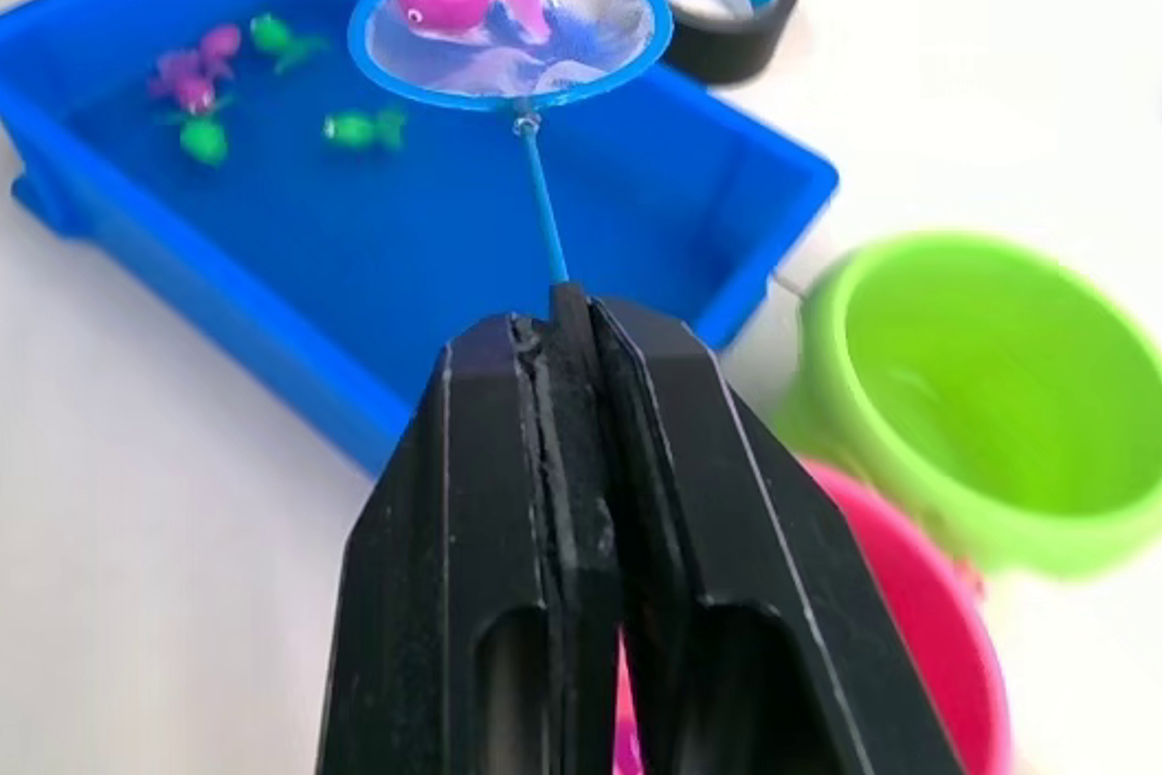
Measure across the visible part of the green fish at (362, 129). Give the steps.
Actual size: about 3.4 cm
Opposite edges: (323, 129), (400, 129)
Apparent size = 400 - 323 = 77 px
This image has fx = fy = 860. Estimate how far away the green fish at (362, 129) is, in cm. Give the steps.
Depth = focal length * actual size / apparent size = 860 * 3.4 / 77 = 38.0 cm
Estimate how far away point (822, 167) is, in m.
0.315
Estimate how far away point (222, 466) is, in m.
0.307
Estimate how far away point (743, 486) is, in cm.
6.2
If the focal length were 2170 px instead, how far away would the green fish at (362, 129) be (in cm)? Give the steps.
Depth = focal length * actual size / apparent size = 2170 * 3.4 / 77 = 95.8 cm
